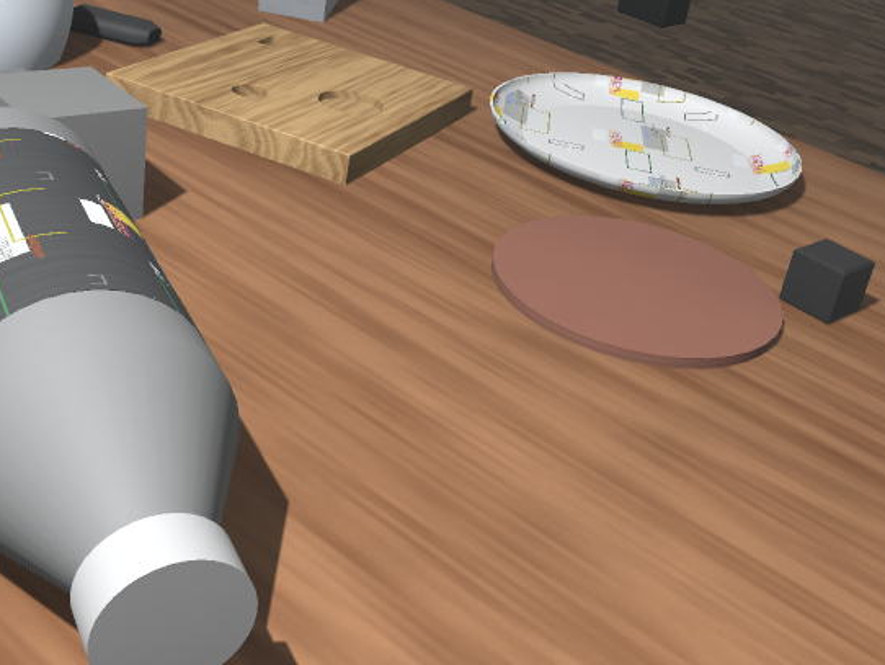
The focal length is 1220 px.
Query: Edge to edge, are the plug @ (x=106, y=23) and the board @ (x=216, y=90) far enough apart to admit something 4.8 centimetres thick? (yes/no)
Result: No.
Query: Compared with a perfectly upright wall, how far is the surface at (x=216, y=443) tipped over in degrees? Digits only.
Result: 28
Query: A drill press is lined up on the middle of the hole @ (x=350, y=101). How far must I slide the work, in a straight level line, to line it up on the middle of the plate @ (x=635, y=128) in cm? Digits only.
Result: 13.5
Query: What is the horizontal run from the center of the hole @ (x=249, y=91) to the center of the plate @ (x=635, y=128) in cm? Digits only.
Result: 17.7
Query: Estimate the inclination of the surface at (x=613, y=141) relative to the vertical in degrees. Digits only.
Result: 90
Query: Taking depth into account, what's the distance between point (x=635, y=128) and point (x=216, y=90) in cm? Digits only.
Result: 20.1
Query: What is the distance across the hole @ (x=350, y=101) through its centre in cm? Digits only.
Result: 2.8
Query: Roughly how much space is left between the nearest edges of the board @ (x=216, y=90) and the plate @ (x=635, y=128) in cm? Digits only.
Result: 0.9
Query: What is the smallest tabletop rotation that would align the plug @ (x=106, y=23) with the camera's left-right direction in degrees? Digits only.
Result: 15
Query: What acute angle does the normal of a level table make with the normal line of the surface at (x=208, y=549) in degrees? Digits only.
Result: 24
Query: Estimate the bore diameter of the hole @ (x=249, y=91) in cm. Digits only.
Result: 1.5
